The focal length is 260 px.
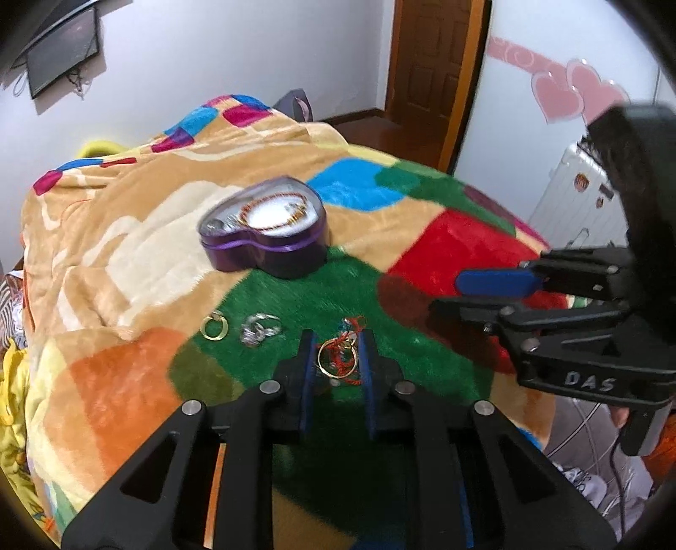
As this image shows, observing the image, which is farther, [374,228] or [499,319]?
[374,228]

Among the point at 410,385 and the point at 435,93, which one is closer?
the point at 410,385

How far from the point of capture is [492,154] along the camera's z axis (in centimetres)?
91.3

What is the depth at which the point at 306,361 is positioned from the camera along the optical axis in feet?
0.311

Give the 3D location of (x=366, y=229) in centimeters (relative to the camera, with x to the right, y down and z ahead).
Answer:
(2.2, -3.5, 21.0)

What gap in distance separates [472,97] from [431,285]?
110.8 cm

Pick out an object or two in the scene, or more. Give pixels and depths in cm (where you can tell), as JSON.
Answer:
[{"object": "patchwork blanket", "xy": [443, 249], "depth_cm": 19.1}, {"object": "gold ring", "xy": [215, 326]}, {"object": "purple heart-shaped tin", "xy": [270, 237], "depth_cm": 15.9}, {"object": "wooden door", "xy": [431, 59], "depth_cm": 126.6}, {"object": "beaded bracelet", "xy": [274, 211]}]

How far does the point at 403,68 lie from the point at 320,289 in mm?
2096

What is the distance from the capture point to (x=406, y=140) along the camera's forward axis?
1678 millimetres

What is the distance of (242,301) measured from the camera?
172 millimetres

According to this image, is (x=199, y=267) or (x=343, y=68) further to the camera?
(x=343, y=68)

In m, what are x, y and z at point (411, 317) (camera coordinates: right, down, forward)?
(0.046, 0.028, 0.158)

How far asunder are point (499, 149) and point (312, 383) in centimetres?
119.6

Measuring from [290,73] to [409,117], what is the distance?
39.29 inches

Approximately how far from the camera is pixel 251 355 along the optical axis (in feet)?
0.474

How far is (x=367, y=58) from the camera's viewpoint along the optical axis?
4.841 feet

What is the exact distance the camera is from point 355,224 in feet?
0.712

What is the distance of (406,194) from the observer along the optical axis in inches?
9.71
